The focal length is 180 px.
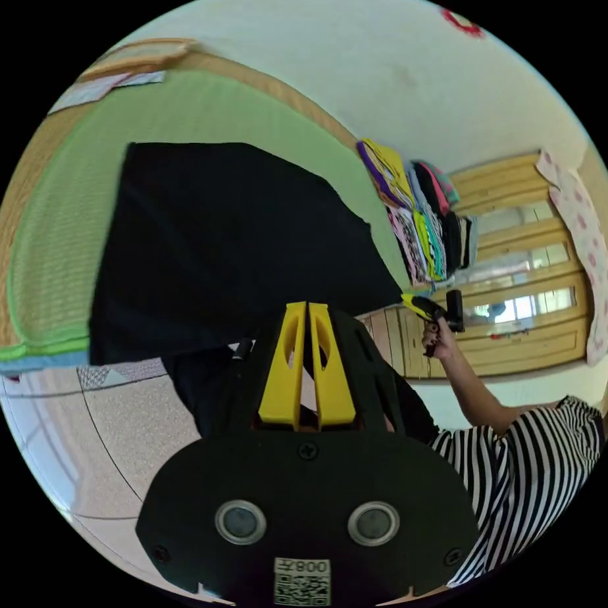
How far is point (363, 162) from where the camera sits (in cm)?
94.8

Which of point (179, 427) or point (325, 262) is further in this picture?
point (179, 427)

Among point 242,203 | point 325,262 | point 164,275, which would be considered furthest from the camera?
point 325,262

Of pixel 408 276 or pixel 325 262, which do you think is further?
pixel 408 276

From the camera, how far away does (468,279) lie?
4.626 feet

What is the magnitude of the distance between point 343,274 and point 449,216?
60.00 inches

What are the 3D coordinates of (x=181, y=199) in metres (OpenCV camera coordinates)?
(-0.182, -0.157, 0.216)

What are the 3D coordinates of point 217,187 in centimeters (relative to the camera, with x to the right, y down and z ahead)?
(-14.6, -19.8, 25.9)

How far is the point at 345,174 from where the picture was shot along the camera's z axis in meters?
0.71

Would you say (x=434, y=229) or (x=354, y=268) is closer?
(x=354, y=268)

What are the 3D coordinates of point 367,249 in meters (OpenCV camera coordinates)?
(0.213, -0.186, 0.587)

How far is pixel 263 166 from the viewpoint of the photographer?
1.102 ft

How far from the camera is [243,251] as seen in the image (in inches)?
11.17

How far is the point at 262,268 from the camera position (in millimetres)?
305

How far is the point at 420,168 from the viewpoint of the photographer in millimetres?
1208

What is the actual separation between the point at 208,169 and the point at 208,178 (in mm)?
23

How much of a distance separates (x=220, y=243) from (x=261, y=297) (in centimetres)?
10.7

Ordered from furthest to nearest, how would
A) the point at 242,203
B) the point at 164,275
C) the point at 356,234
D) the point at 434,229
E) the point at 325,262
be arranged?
the point at 434,229 > the point at 356,234 > the point at 325,262 > the point at 242,203 > the point at 164,275

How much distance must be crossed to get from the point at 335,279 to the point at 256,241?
0.22 metres

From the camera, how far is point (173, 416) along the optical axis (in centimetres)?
64.6

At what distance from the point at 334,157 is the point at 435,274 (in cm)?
81.6

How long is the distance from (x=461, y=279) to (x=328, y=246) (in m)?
1.84

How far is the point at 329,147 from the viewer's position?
67.8 centimetres
